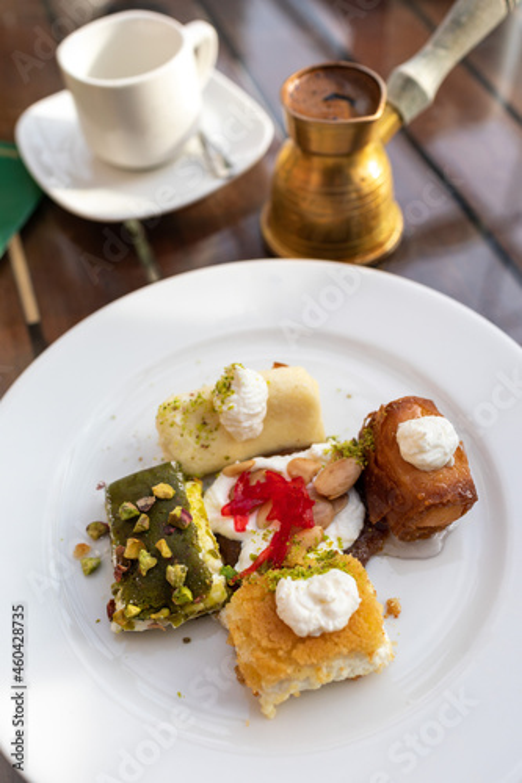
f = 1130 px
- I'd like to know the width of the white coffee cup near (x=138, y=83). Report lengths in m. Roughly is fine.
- 0.07m
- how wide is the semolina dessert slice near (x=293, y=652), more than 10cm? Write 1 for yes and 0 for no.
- 0
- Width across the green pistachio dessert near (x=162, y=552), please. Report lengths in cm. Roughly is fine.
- 4cm
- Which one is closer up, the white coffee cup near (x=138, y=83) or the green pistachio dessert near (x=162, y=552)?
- The green pistachio dessert
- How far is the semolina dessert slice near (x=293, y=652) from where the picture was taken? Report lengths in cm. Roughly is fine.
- 40cm
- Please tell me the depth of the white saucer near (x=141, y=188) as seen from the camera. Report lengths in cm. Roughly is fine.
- 55cm
